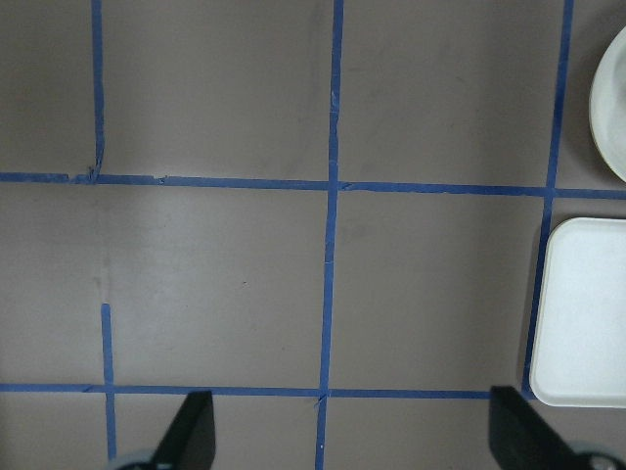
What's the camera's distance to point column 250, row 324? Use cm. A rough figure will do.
~51 cm
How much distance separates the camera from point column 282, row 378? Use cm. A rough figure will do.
~52 cm
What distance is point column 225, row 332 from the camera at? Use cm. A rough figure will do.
~51 cm
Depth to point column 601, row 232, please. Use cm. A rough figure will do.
~50 cm
